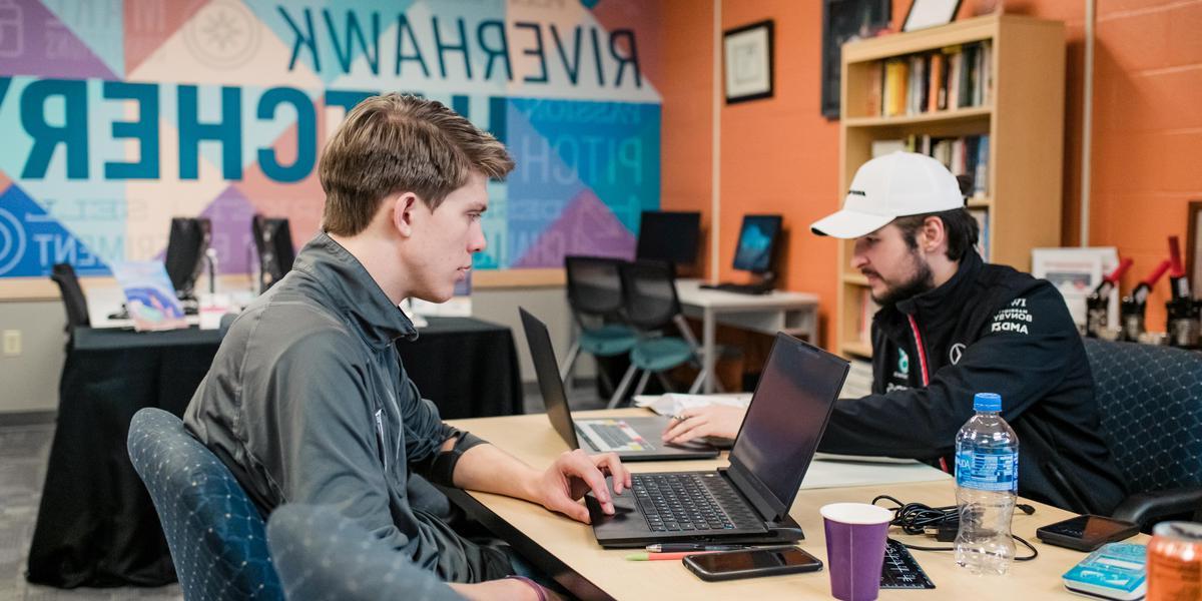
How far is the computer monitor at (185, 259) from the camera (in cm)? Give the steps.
Edges: (195, 217), (180, 300)
Physical size parallel to the image plane ≈ 38.4 cm
Size in pixels = sqrt((195 - 180)^2 + (300 - 217)^2) = 84 px
Focal length ≈ 1120 px
Distance from the camera = focal length * physical size / size in pixels = 1120 * 38.4 / 84 = 512.0 cm
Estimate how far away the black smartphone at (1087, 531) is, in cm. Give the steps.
Edges: (1035, 533), (1138, 533)
Physical size parallel to the image plane ≈ 14.5 cm
Size in pixels = 1138 - 1035 = 103 px
Distance from the camera = focal length * physical size / size in pixels = 1120 * 14.5 / 103 = 157.7 cm
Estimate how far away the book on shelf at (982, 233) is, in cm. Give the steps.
Edges: (979, 209), (985, 261)
Physical size parallel to the image plane ≈ 18.9 cm
Size in pixels = sqrt((985 - 979)^2 + (261 - 209)^2) = 52 px
Distance from the camera = focal length * physical size / size in pixels = 1120 * 18.9 / 52 = 407.1 cm
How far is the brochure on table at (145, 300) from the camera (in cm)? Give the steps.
Edges: (136, 261), (162, 330)
Physical size parallel to the image plane ≈ 25.0 cm
Size in pixels = sqrt((162 - 136)^2 + (330 - 261)^2) = 74 px
Distance from the camera = focal length * physical size / size in pixels = 1120 * 25.0 / 74 = 378.4 cm
